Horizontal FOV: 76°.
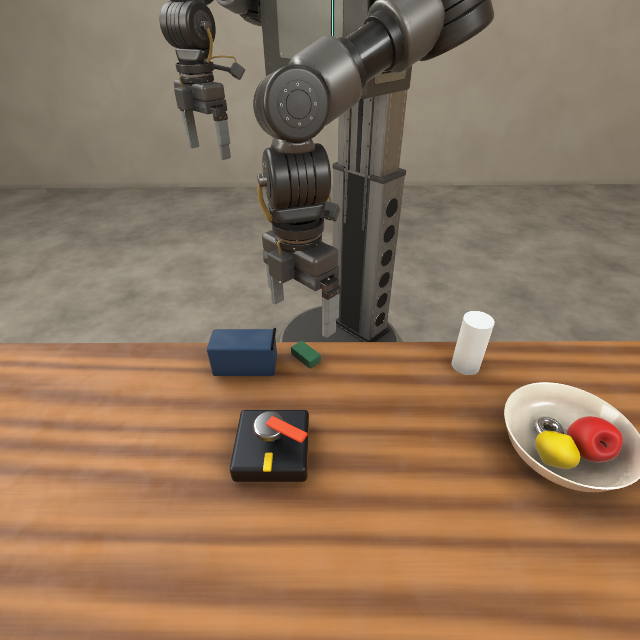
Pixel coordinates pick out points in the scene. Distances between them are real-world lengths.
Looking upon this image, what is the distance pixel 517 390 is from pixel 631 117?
3.97 metres

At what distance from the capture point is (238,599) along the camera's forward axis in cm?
40.8

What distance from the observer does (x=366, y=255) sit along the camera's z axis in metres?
1.40

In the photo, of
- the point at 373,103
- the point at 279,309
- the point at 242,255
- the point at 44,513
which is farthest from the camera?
the point at 242,255

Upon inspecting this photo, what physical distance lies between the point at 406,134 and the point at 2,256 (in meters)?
3.14

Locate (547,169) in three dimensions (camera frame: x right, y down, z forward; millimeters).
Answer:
(2001, -1324, 3575)

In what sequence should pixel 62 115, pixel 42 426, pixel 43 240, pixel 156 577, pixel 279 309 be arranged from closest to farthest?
1. pixel 156 577
2. pixel 42 426
3. pixel 279 309
4. pixel 43 240
5. pixel 62 115

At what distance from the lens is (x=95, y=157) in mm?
3530

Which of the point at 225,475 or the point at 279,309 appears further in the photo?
the point at 279,309

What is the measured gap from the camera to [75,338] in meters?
2.04

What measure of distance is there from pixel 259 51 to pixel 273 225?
10.421ft

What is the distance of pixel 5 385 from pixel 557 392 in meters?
0.83

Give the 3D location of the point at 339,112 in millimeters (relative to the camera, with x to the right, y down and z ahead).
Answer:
(23, -239, 469)

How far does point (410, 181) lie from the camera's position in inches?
143.54

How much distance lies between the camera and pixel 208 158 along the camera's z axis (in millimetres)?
3531

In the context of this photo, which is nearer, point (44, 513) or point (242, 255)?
point (44, 513)

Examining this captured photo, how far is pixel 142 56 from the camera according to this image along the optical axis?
307.1 centimetres

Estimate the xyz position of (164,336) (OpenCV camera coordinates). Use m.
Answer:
(-0.783, 0.083, 2.046)

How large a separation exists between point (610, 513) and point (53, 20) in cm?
411.4

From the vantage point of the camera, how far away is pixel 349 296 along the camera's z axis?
156.5cm

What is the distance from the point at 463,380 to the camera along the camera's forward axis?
2.097 feet

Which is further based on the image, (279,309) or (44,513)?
(279,309)

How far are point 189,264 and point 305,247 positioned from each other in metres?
2.25
